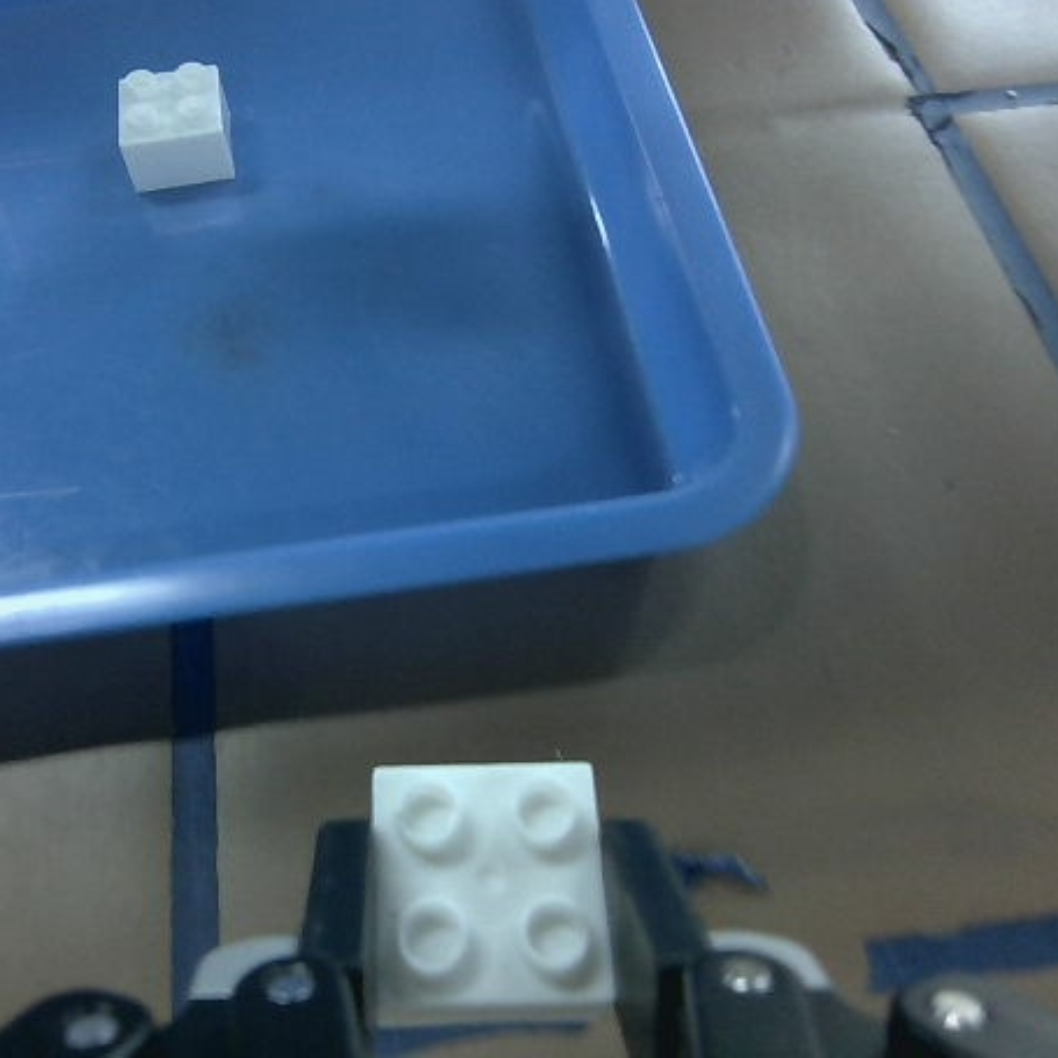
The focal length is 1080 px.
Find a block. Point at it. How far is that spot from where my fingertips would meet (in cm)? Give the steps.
Where the fingertips would meet: pixel (486, 889), depth ≈ 16.0 cm
Block: pixel (173, 115), depth ≈ 33.3 cm
Forward = object depth - fingertip depth = 33.3 - 16.0 = 17.3 cm
Right of the fingertips ≈ -8.4 cm
Down from the fingertips ≈ -17.6 cm
Total distance = √(forward² + right² + down²) = √(17.3² + (-8.4)² + (-17.6)²) = 26.1 cm
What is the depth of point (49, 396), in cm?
30.3
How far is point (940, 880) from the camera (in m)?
0.222
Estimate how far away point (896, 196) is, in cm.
32.4
